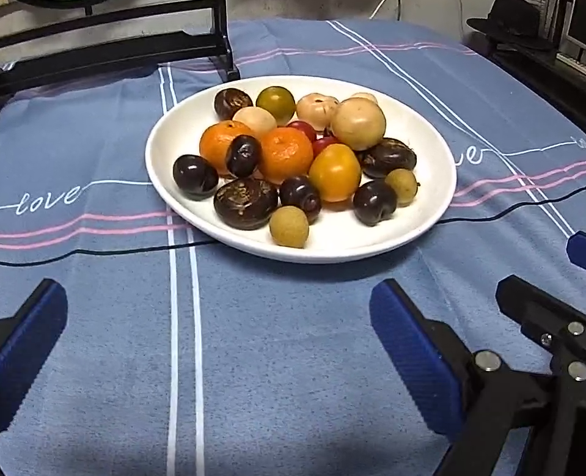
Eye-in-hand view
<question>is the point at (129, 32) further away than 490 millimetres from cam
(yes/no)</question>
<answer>yes</answer>
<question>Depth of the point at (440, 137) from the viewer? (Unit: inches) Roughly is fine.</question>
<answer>The point at (440, 137) has a depth from the camera of 12 inches.</answer>
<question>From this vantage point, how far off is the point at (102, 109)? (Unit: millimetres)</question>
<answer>The distance from the camera to the point at (102, 109) is 376 millimetres.</answer>
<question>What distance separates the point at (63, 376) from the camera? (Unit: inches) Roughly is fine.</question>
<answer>The z-distance from the camera to the point at (63, 376) is 7 inches.</answer>
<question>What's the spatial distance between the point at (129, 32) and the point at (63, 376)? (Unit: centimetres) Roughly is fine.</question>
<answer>A straight line from the point at (129, 32) to the point at (63, 376) would be 109 centimetres long.</answer>
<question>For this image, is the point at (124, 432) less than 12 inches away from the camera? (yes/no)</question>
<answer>yes</answer>
